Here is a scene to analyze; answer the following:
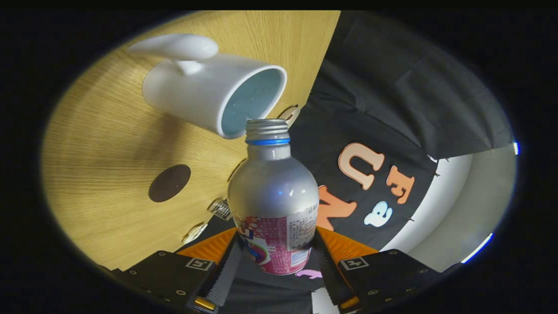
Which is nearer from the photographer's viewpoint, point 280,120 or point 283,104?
point 280,120

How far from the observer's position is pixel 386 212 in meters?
0.81

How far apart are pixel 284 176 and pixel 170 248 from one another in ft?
1.96

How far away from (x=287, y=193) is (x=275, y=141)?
0.122ft

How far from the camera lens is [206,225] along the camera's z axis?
602 mm

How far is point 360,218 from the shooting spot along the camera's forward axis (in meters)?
0.82

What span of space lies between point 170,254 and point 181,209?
0.36m

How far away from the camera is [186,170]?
0.30m

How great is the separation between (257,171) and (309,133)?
0.84 metres

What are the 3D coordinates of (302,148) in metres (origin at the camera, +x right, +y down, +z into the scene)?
(0.129, -0.052, 0.898)

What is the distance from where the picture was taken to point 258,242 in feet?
0.34

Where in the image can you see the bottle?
(273, 204)

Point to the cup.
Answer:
(199, 91)

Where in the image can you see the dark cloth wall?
(399, 103)

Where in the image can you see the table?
(114, 149)

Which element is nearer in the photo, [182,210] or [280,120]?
[280,120]

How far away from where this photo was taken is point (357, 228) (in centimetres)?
80.8

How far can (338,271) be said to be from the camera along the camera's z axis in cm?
6.4

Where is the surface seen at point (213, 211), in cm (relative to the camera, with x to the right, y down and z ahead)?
(-25.6, 23.9, 55.9)

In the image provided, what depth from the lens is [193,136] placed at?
262 mm

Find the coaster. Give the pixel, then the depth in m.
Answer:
(169, 183), 0.263 m

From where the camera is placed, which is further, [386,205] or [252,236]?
[386,205]
